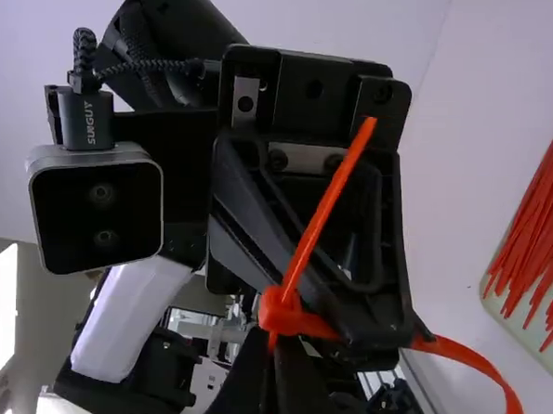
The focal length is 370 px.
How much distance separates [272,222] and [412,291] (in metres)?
0.643

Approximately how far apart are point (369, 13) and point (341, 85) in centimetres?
73.4

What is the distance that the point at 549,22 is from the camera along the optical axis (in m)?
0.495

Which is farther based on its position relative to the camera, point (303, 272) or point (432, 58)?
point (432, 58)

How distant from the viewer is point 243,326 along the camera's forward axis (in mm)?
1968

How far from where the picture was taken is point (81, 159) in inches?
4.60

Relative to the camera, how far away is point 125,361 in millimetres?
336

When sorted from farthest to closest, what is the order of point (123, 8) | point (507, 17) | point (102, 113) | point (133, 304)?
point (507, 17), point (133, 304), point (123, 8), point (102, 113)

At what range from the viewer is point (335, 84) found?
0.429 feet

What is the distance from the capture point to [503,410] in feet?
1.424

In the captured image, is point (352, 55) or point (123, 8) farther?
point (352, 55)

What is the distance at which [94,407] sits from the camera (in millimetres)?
345

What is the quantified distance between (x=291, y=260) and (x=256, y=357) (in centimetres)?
2.8

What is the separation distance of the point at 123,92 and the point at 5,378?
4.093m

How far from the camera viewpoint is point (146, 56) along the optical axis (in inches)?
7.20

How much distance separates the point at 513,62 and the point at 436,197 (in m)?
0.238

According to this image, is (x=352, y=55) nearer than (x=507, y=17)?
No

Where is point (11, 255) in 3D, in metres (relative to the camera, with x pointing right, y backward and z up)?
(-2.183, -2.931, -0.403)

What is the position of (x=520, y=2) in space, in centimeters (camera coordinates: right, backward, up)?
(37.0, -55.9, 31.1)

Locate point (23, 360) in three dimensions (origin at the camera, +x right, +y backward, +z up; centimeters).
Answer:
(-234.7, -329.3, -142.9)

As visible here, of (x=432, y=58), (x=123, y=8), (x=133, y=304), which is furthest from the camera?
(x=432, y=58)

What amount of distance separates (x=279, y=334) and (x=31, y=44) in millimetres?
862

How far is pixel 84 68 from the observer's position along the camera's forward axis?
0.114m
